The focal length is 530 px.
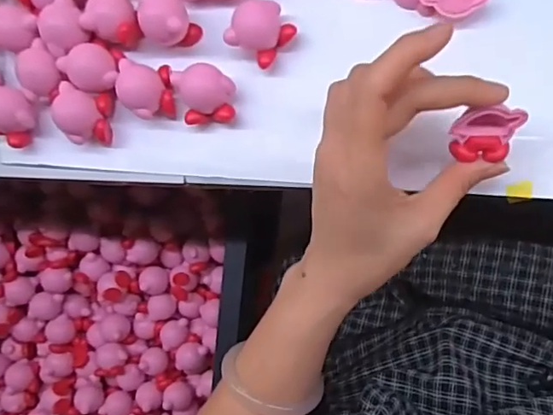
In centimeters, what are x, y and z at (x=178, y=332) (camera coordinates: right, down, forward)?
(-10.1, 13.3, 57.3)

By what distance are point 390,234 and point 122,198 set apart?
40.5 centimetres

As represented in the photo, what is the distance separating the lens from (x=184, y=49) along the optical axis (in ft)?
1.21

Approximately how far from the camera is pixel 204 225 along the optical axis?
0.57 metres

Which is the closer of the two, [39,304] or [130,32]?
[130,32]

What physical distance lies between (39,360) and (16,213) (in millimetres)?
158

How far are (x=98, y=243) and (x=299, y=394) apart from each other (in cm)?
32.2

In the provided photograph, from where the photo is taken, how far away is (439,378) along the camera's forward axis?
0.34 m

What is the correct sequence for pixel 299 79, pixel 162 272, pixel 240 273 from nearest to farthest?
pixel 299 79 < pixel 240 273 < pixel 162 272

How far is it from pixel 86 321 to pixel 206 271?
0.470ft

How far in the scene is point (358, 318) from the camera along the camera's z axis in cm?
43.8

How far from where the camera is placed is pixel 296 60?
353 millimetres

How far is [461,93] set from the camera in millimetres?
253

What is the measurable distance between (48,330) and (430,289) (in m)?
0.41

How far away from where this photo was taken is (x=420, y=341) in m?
0.37

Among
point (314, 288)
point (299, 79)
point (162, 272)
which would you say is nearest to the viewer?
point (314, 288)

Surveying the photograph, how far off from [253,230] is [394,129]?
27.0 cm

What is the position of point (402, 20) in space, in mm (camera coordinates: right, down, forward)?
(80, -115, 339)

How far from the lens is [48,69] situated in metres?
0.38

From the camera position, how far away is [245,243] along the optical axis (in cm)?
50.6

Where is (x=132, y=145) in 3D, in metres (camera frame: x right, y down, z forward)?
(-0.093, -0.039, 0.379)

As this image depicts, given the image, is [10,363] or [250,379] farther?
[10,363]

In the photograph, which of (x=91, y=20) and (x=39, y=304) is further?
(x=39, y=304)
